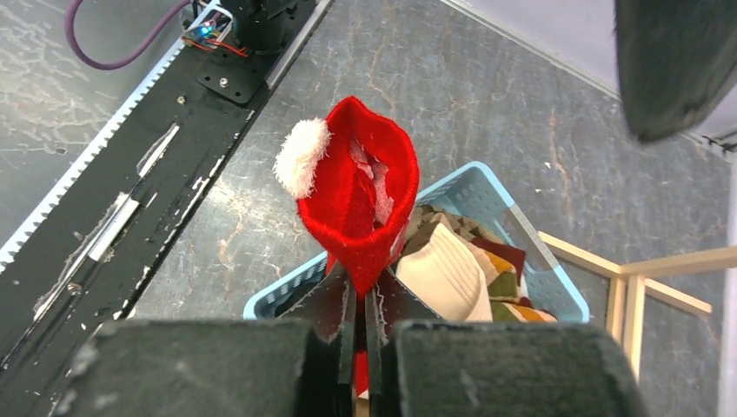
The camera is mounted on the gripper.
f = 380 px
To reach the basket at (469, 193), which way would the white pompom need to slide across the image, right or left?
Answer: Right
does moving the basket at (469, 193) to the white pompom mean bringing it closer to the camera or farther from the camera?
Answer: Closer
